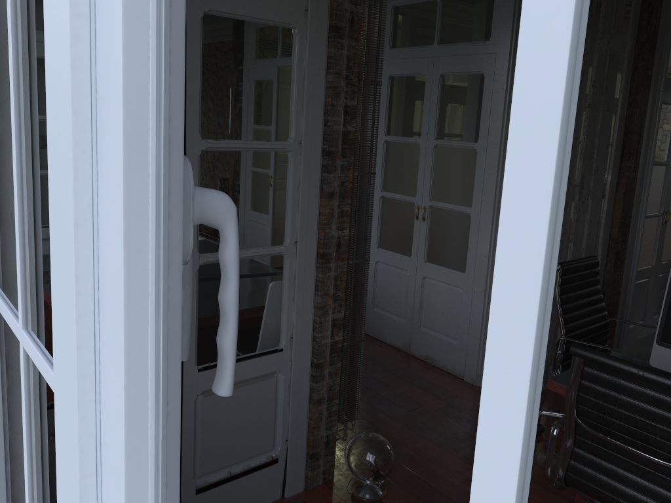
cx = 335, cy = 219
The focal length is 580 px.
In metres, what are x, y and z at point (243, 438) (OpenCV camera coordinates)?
(-0.39, 0.93, 2.46)

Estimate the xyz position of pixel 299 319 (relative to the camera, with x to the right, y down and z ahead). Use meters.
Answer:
(-0.16, 0.44, 2.52)

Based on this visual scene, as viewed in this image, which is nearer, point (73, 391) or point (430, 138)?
point (73, 391)

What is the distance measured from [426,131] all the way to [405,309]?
52.8 inches

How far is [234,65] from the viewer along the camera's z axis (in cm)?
215

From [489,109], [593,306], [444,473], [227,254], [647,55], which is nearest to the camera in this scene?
[227,254]

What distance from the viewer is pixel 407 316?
4.38 meters

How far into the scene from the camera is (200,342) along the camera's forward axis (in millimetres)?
2257

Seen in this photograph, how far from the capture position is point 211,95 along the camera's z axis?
83.3 inches

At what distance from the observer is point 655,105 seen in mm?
4143

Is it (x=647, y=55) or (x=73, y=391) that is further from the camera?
(x=647, y=55)

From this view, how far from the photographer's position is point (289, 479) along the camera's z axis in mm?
2643

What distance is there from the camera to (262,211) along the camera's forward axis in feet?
7.68

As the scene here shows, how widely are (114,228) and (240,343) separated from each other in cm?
206

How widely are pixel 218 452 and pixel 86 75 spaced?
2.28 meters

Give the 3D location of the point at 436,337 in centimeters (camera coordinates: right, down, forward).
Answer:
(73, 85, 416)

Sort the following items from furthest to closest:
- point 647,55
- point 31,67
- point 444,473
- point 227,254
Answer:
1. point 647,55
2. point 444,473
3. point 31,67
4. point 227,254

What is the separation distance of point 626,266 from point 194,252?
3.43 meters

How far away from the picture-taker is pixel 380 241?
180 inches

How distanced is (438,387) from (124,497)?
366cm

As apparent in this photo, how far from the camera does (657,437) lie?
5.93 feet

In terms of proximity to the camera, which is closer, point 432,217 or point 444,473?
point 444,473

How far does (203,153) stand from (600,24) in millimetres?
2756
